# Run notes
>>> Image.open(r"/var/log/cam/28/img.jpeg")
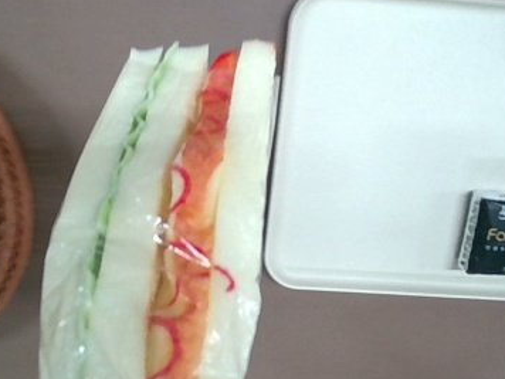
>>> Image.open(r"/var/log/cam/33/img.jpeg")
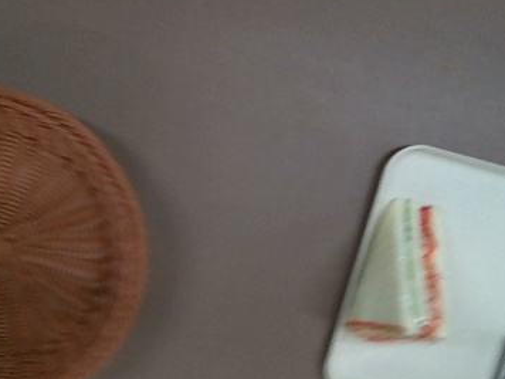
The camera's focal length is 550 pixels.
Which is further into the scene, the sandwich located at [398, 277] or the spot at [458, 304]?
spot at [458, 304]
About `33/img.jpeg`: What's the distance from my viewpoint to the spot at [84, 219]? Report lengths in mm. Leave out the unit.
509
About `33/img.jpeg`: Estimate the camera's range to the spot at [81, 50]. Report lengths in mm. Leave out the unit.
508
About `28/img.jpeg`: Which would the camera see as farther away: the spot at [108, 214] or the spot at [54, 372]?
spot at [108, 214]
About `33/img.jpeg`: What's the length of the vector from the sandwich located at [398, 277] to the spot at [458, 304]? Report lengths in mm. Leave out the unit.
123
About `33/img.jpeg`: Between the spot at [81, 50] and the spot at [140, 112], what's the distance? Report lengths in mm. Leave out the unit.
78
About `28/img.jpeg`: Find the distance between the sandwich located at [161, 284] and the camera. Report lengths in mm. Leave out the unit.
123
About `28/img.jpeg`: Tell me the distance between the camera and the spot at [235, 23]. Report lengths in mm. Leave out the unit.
464
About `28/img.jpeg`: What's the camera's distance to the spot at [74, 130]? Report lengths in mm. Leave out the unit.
471
